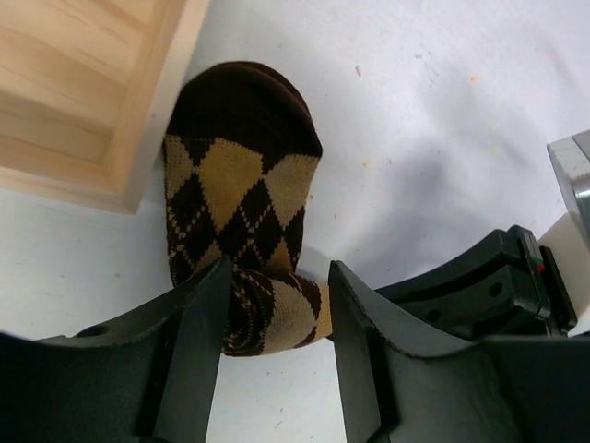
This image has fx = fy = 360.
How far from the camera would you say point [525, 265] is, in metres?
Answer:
0.166 metres
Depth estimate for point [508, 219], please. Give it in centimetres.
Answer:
35.3 centimetres
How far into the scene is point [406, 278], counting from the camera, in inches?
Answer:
11.7 inches
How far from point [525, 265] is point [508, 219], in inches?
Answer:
8.5 inches
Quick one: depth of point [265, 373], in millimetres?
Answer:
247 millimetres
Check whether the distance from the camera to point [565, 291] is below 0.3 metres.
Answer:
yes
